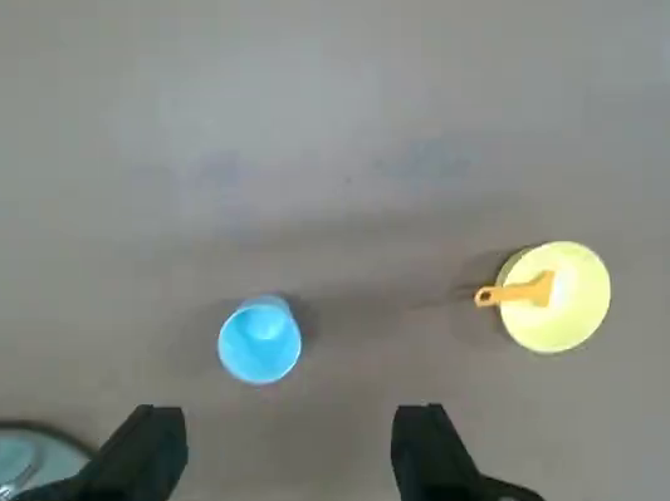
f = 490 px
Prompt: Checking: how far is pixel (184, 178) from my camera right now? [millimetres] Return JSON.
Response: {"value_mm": 499}

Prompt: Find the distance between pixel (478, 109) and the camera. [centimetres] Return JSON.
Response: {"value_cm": 51.3}

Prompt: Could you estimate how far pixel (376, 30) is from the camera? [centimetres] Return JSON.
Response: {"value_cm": 49.1}

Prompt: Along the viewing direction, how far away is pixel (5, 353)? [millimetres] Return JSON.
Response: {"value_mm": 514}

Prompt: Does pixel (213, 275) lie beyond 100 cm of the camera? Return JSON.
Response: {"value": false}

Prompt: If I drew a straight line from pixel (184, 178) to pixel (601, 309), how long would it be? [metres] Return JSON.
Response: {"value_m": 0.458}

